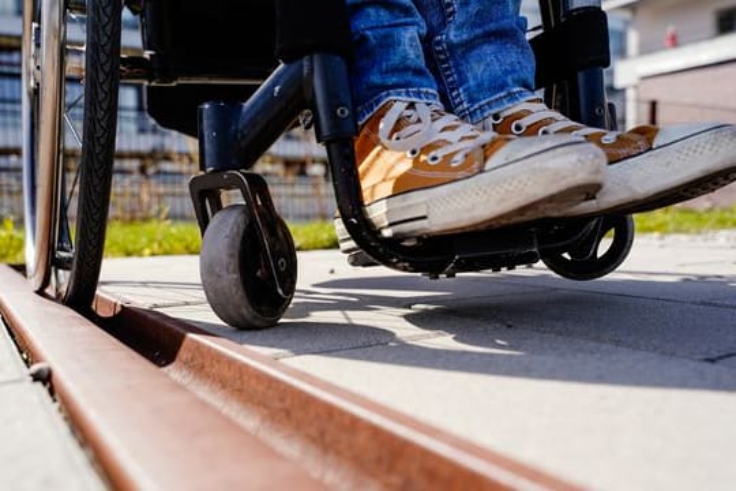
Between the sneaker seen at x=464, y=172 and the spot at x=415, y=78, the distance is 16.5 cm.
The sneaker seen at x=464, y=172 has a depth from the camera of 106.3 cm.
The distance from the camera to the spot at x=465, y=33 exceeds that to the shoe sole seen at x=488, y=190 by 20.4 cm.
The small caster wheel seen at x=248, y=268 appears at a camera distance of 116.9 cm.
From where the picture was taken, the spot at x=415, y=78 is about 117.9 cm away.
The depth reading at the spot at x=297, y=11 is 111.5 cm.
